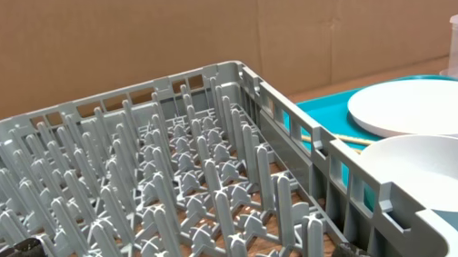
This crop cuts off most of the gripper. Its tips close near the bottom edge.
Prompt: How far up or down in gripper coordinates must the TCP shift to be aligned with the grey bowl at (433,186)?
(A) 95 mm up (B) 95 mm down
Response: B

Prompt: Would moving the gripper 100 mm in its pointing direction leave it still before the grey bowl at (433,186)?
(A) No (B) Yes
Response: B

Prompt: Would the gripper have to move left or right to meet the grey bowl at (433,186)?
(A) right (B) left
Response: A

